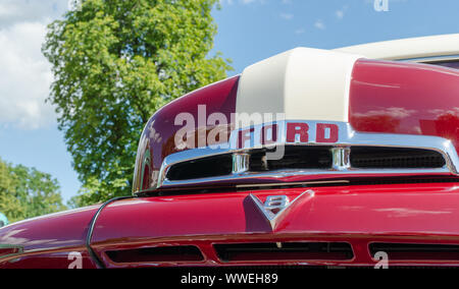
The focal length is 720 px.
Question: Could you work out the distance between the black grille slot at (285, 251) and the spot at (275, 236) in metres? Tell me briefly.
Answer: Roughly 0.09 meters in a straight line.

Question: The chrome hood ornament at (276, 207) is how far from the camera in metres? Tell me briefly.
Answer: Maybe 1.98 meters.

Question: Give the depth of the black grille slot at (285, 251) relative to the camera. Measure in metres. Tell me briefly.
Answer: It's 1.99 meters away.

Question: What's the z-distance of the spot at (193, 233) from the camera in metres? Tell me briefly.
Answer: Looks like 2.01 meters.

